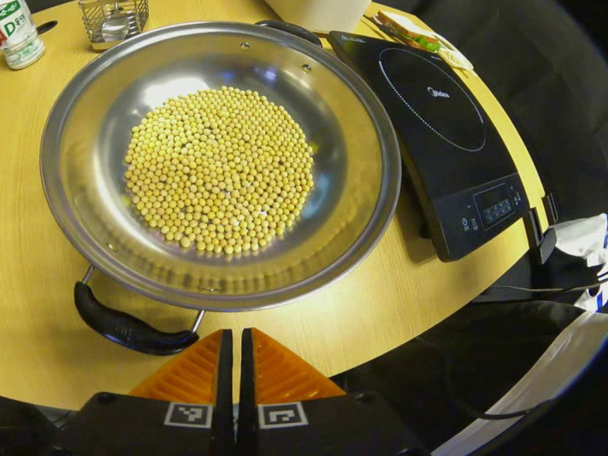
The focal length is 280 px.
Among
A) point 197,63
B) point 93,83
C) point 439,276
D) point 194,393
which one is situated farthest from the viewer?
point 439,276

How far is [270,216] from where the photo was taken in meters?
0.225

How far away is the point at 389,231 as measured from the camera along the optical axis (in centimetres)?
28.1

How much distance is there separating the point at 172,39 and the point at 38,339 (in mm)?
334

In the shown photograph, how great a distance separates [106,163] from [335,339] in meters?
0.262

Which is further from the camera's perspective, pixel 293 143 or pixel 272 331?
pixel 293 143

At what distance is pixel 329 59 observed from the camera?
8.53 inches

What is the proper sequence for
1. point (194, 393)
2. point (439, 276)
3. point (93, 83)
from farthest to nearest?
point (439, 276) > point (93, 83) > point (194, 393)

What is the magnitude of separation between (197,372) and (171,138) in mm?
209

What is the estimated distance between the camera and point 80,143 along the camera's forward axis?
0.494ft

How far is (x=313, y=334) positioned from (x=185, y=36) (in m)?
0.328

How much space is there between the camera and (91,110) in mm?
155

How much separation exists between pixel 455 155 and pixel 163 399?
0.353m

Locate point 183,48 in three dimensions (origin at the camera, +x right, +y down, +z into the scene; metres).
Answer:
(-0.102, -0.191, 0.188)

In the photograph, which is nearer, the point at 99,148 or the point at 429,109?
the point at 99,148

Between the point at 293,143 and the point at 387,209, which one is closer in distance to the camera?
the point at 387,209

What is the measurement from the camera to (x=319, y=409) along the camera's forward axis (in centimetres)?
6.9

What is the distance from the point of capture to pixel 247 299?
150 millimetres

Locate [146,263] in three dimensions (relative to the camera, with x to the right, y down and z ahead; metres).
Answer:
(-0.101, 0.029, 0.159)

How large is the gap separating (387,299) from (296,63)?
0.276 m

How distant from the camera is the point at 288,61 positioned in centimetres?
22.4

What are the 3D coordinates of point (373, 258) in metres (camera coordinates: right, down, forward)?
(0.069, 0.034, 0.266)

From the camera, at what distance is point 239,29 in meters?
0.192
